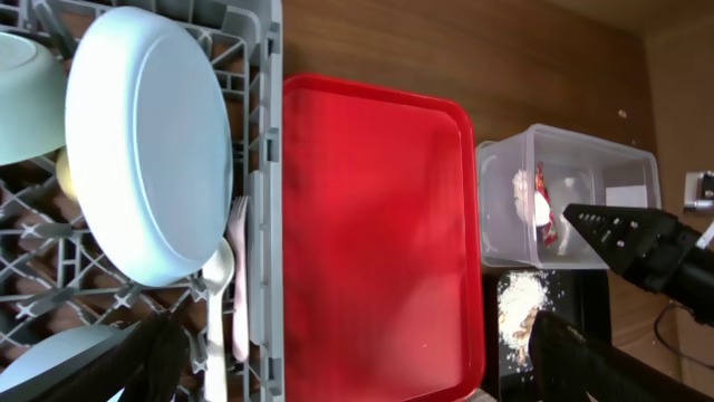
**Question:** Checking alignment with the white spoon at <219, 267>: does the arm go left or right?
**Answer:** Left.

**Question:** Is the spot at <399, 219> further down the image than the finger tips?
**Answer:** Nope.

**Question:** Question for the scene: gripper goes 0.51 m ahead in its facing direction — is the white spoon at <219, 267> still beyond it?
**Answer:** Nope.

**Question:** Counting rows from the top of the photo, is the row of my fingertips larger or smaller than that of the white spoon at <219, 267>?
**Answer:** Larger.

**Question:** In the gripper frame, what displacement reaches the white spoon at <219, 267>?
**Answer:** 0.128 m to the left / 0.129 m down / 0.203 m forward.

